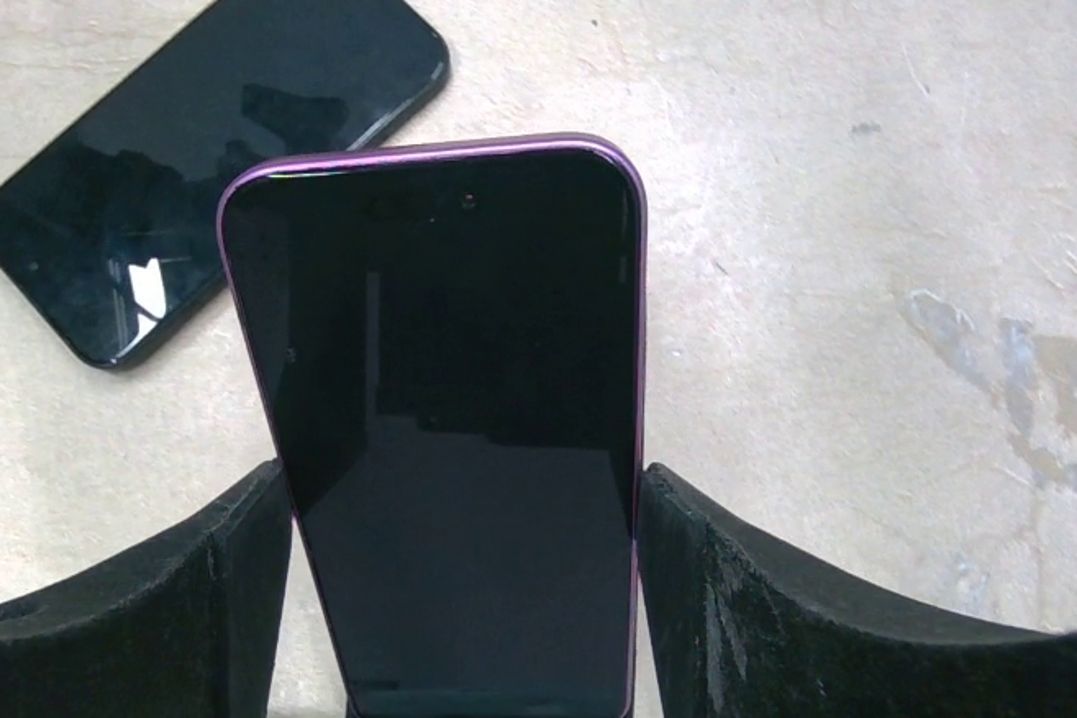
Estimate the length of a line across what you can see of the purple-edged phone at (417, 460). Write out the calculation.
True span ≈ 6.9 cm
Opposite edges: (281, 460), (641, 460)
Apparent span = 641 − 281 = 360 px
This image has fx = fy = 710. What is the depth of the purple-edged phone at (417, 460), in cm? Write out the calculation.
Distance from the camera = focal length × true span / apparent span = 710 × 6.9 / 360 = 13.6 cm
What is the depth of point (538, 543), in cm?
14.3
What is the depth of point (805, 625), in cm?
7.2
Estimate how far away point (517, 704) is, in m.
0.165
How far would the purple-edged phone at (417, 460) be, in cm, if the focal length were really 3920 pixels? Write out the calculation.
Distance from the camera = focal length × true span / apparent span = 3920 × 6.9 / 360 = 75.1 cm
